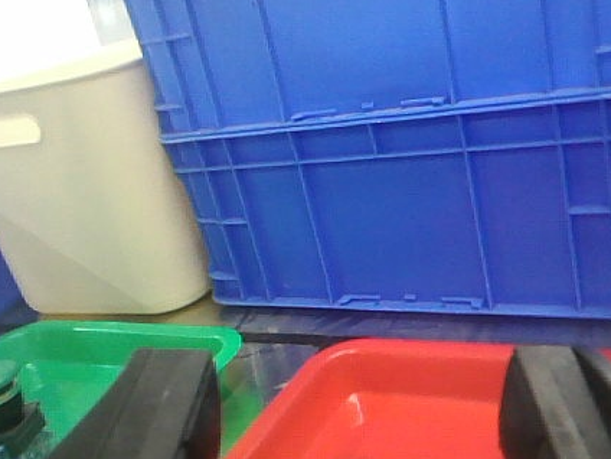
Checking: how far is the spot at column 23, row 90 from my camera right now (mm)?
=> I'd say 612mm.
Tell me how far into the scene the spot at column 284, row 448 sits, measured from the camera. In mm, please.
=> The depth is 427mm.
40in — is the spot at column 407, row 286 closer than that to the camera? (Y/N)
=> Y
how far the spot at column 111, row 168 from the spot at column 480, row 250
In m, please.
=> About 0.320m, straight-line.
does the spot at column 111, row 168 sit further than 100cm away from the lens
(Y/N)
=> N
